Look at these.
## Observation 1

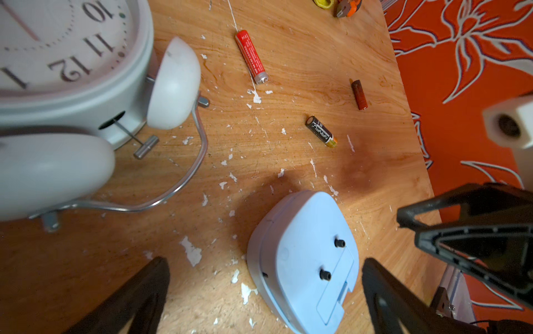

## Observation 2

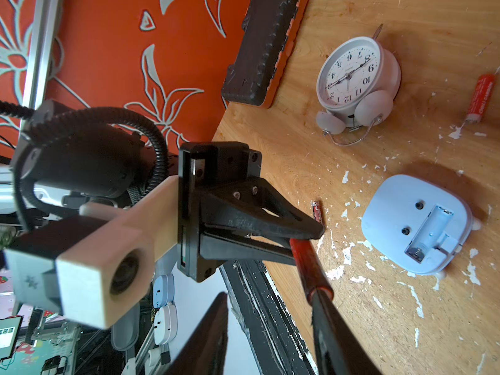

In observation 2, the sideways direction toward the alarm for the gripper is right.
